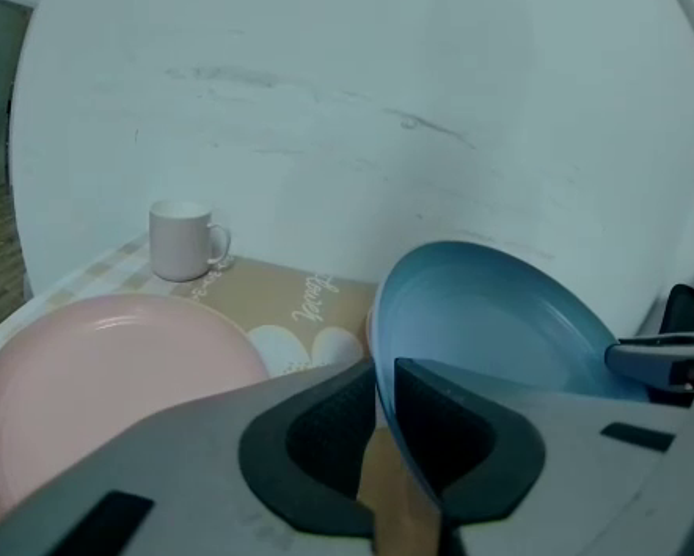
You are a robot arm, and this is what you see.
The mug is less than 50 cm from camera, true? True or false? true
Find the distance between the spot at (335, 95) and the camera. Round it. 28 cm
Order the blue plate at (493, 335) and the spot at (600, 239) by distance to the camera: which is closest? the blue plate at (493, 335)
